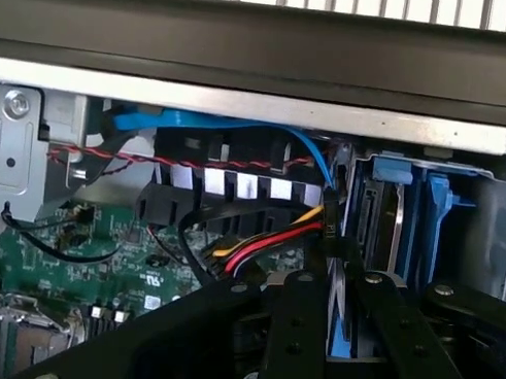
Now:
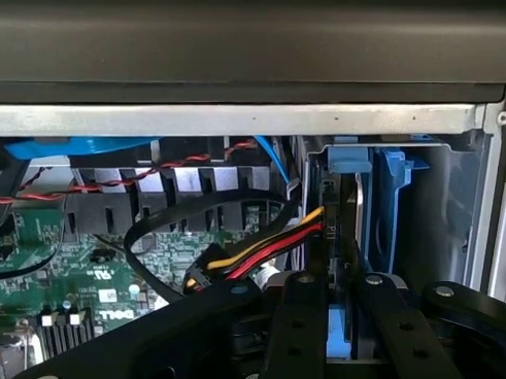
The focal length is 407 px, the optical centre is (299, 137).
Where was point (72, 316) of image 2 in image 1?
[118, 313]
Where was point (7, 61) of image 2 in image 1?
[136, 41]
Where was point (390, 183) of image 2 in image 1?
[433, 214]
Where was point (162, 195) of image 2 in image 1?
[222, 198]
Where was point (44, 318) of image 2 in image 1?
[95, 309]
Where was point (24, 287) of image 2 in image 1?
[85, 277]
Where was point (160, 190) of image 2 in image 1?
[221, 192]
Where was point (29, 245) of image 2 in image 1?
[100, 239]
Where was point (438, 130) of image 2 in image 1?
[478, 148]
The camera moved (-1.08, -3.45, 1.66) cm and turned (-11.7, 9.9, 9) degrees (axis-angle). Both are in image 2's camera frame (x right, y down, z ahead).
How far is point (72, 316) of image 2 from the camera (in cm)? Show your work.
Match in image 1: (118, 313)
Lens distortion: small
Corrected for the turn = (118, 313) rotated by (11.7, -9.9, -9) degrees = (69, 263)
Parallax in y = 263 − 316 = -53 px
Pixels from centre = 263 − 137 = 126 px
Depth = (focal length × move down − pixels from centre × move ahead) ÷ parallax = (407 × (-3.45) − 126 × 1.66) ÷ (-53) = (-1404.15 − 209.16) ÷ (-53) = -1613.31 ÷ (-53) = 30.4 cm
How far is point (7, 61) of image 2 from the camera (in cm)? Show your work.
Match in image 1: (136, 41)
Lens distortion: small
Corrected for the turn = (136, 41) rotated by (11.7, -9.9, -9) degrees = (9, -29)
Parallax in y = -29 − 61 = -90 px
Pixels from centre = -29 − 137 = -166 px
Depth = (focal length × move down − pixels from centre × move ahead) ÷ parallax = (407 × (-3.45) − (-166) × 1.66) ÷ (-90) = (-1404.15 − (-275.56)) ÷ (-90) = -1128.59 ÷ (-90) = 12.5 cm
